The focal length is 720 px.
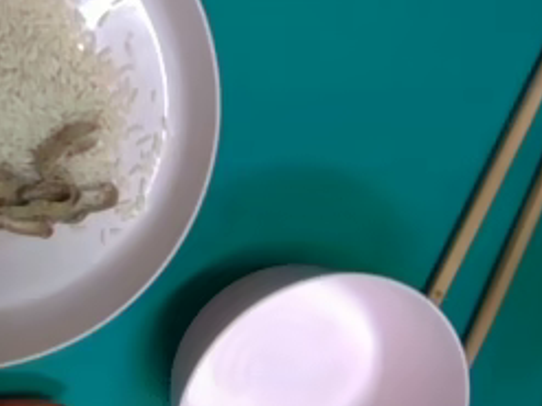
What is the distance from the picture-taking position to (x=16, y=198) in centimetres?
24.4

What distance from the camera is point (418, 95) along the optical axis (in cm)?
31.7

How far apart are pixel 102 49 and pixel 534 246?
22.0cm

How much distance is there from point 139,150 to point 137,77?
27mm

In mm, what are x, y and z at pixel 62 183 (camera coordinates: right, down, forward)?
(-75, -7, 251)

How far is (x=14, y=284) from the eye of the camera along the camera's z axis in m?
0.261

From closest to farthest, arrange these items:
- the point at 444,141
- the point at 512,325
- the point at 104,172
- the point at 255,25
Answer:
the point at 104,172 → the point at 255,25 → the point at 444,141 → the point at 512,325

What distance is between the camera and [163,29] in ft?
0.840

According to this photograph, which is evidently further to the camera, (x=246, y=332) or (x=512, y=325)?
(x=512, y=325)

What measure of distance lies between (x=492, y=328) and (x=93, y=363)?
188mm

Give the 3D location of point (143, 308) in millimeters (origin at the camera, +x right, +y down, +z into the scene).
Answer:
(-52, 43, 289)

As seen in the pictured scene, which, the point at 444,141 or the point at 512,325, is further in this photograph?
the point at 512,325

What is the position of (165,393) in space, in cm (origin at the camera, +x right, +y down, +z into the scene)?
(-4.5, 8.1, 30.1)

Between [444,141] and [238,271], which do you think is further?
[444,141]

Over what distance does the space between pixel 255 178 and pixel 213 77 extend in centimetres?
5.5

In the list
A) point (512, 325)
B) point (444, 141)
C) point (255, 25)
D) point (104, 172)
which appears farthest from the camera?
point (512, 325)

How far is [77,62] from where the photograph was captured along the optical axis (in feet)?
0.813

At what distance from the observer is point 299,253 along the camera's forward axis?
0.311 meters

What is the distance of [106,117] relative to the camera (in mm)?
257

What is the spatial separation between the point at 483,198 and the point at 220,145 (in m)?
0.123

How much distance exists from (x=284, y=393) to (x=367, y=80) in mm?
136

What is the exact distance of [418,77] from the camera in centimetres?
31.5

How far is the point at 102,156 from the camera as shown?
0.260 metres
